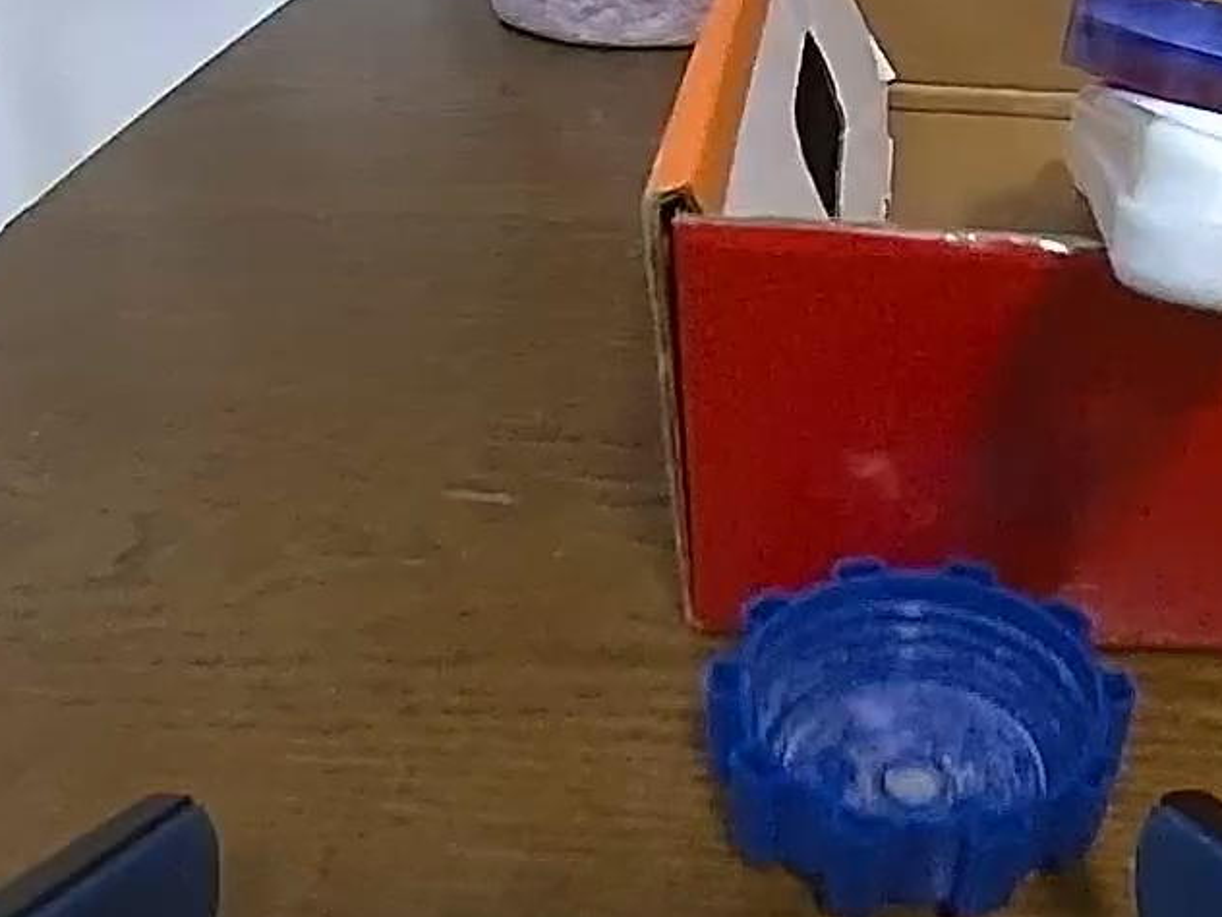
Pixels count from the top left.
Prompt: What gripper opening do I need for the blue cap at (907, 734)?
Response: 5.1 centimetres

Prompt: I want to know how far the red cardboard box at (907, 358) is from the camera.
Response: 18.1 centimetres

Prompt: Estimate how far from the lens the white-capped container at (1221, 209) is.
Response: 12.3 centimetres

